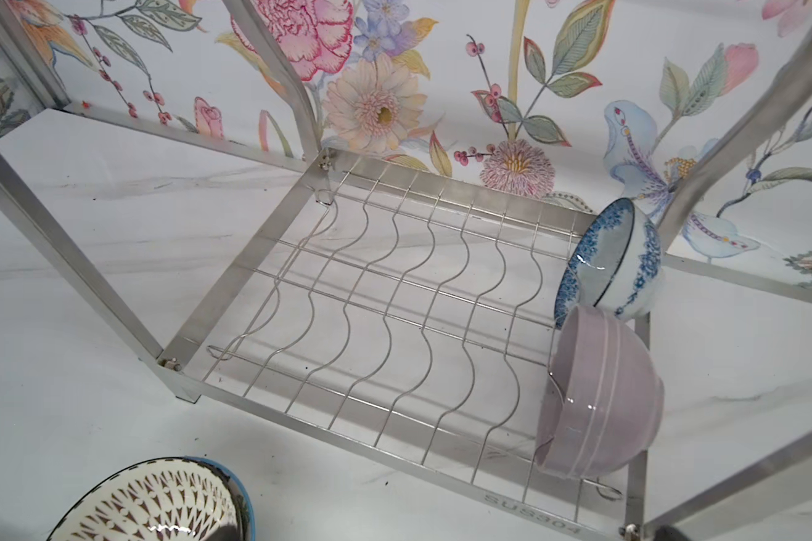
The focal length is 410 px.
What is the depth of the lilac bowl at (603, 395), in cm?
24.2
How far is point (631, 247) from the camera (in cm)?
30.5
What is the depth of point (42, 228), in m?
0.219
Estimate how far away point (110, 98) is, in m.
0.632
